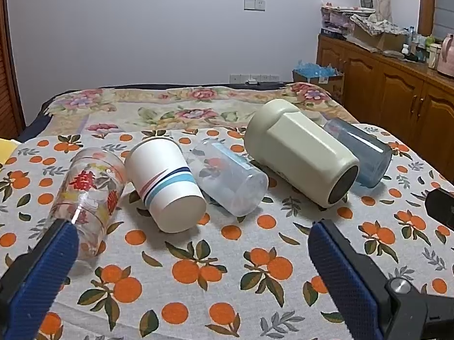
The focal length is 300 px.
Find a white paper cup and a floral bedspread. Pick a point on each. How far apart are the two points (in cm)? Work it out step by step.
White paper cup: pixel (160, 175), depth ~ 28.3 cm
Floral bedspread: pixel (195, 107), depth ~ 131.3 cm
Offset in the image plane ~ 17.9 cm
Depth offset = 131.3 - 28.3 = 103.0 cm
Total distance = sqrt(offset in the image plane**2 + depth offset**2) = sqrt(17.9**2 + 103.0**2) = 104.5 cm
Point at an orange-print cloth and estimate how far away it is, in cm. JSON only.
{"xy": [209, 335], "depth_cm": 18.9}
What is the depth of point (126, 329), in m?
0.189
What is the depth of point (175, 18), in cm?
205.6
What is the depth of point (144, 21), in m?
2.025
